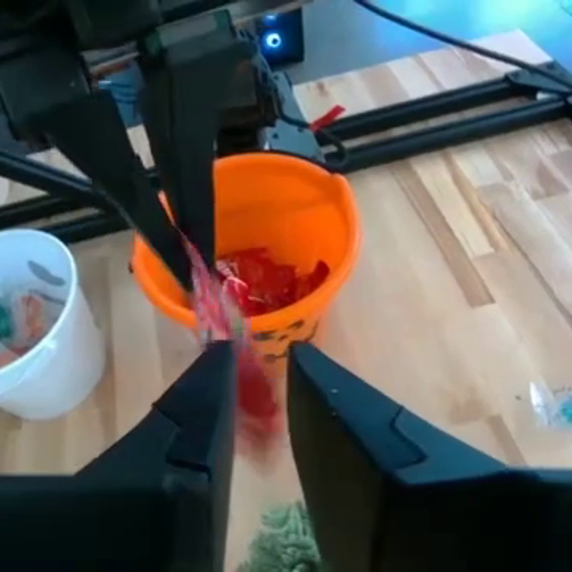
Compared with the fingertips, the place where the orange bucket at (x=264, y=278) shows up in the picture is higher.
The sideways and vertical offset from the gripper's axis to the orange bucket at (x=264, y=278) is 24 millimeters to the right and 96 millimeters down.
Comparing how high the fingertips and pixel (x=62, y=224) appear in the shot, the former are lower.
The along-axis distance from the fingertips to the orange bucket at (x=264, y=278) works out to 319 millimeters.
